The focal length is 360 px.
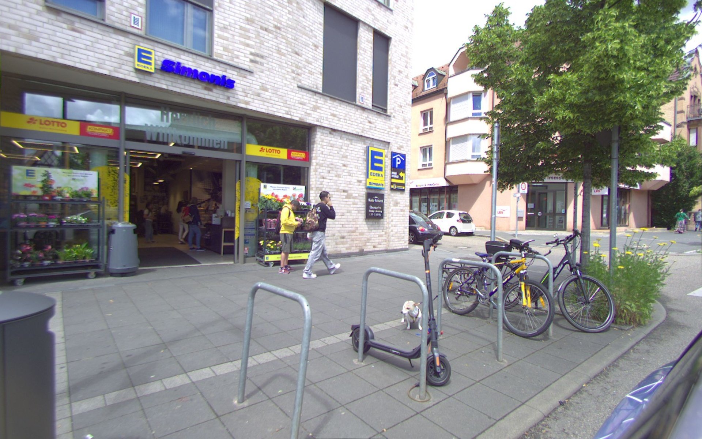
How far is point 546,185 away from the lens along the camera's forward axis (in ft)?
82.9

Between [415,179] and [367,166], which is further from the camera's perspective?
[415,179]

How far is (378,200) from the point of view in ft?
38.5

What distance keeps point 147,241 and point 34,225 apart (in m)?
8.11

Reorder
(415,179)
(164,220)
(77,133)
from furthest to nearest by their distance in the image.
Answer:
(415,179) > (164,220) > (77,133)

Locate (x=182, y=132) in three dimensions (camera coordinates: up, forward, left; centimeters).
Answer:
(182, 831, 374)

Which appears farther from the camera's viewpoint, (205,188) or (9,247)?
(205,188)

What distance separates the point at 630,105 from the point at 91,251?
958 centimetres

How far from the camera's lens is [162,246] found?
12782 millimetres

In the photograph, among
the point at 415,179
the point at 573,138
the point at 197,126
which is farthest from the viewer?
the point at 415,179

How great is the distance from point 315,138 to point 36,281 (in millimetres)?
6675

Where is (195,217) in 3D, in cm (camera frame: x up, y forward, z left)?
(-8, 1177, 490)

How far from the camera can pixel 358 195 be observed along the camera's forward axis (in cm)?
1120

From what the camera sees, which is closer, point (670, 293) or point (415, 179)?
point (670, 293)

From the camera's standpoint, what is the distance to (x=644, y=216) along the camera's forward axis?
89.1 feet

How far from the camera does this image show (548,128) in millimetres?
5810

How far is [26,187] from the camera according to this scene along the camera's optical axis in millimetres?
6544

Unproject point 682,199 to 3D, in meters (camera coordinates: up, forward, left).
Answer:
(1.15, 26.87, -24.88)

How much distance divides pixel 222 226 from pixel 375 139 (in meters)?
5.36

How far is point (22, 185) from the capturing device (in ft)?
21.3

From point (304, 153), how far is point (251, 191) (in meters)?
1.80

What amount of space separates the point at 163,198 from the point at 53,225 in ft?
53.0

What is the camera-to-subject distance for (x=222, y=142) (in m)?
8.80
